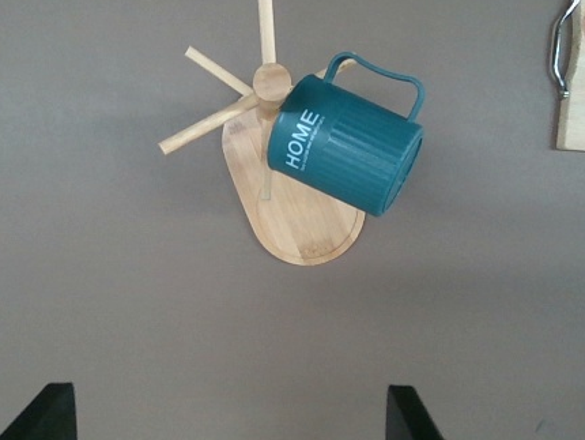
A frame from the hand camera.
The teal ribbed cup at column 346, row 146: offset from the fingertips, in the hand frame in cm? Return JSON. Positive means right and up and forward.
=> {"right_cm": 7, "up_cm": 9, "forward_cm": 22}
